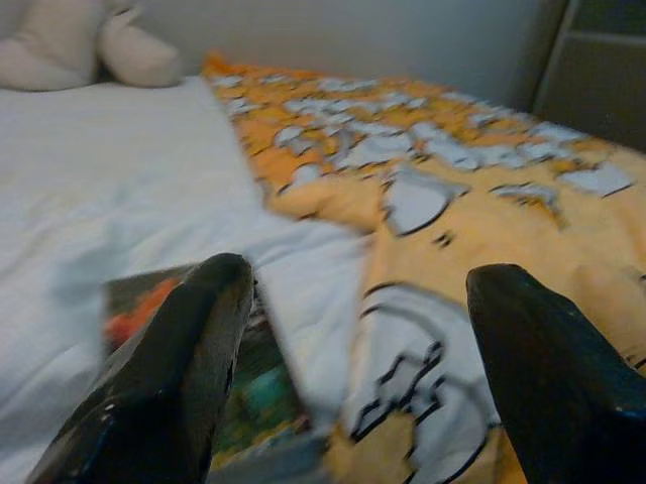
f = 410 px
how far between the book at pixel (260, 378) and the surface at (306, 177)
Give it in m. Reply in plain English.
=> The distance from the book at pixel (260, 378) to the surface at (306, 177) is 0.369 meters.
Estimate depth: the book at pixel (260, 378). Give it in m. Reply in plain English.
=> In this image, the depth of the book at pixel (260, 378) is roughly 0.334 meters.
Depth comparison between the surface at (598, 157) and the surface at (233, 331): which is farther? Reply in plain English.
=> Given the surface at (598, 157) and the surface at (233, 331), the farther one from the lens is the surface at (598, 157).
From where the camera stands, is the surface at (412, 276) or the surface at (323, 417) closer? Reply in plain English.
=> Between the surface at (412, 276) and the surface at (323, 417), the one closer to the camera is the surface at (323, 417).
What's the camera's distance to the surface at (476, 303)? Give it in m. Reply in plain English.
=> In this image, the depth of the surface at (476, 303) is roughly 0.099 meters.
Is the surface at (306, 177) nearer the camera than the surface at (352, 132), or is it the reverse? Reply in plain English.
=> Looking at the surface at (306, 177) and the surface at (352, 132), the camera sits closer to the surface at (306, 177).
